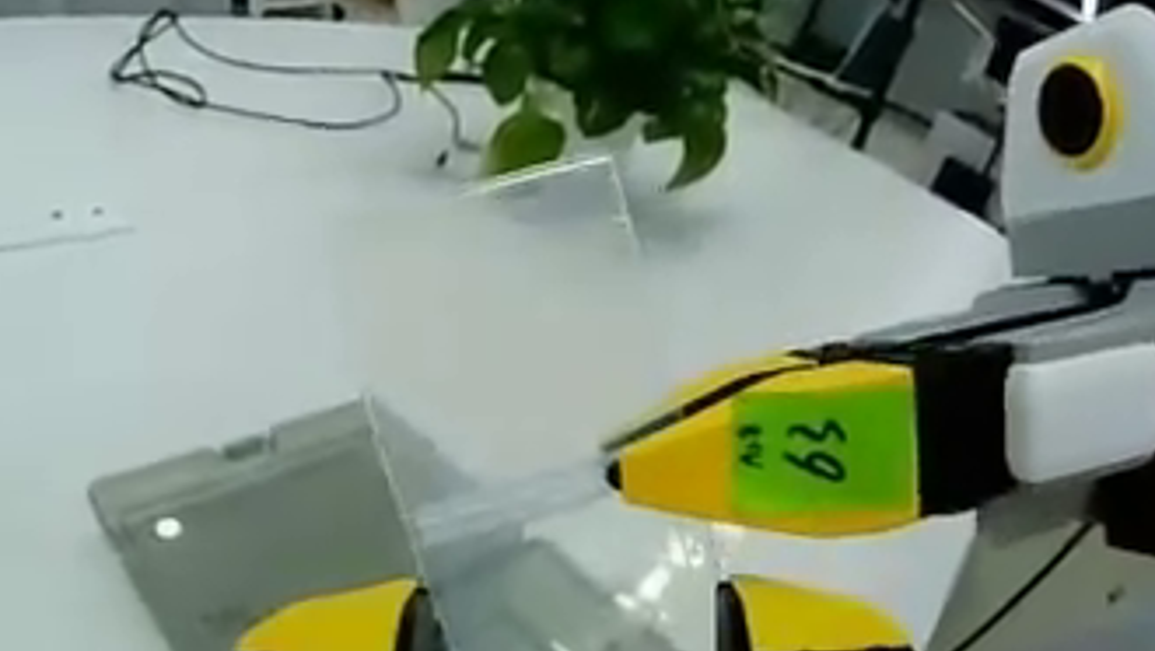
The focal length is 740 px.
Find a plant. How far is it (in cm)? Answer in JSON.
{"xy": [645, 36], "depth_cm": 62.2}
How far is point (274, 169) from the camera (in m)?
0.637
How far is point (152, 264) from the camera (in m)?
0.449
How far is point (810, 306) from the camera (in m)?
0.756
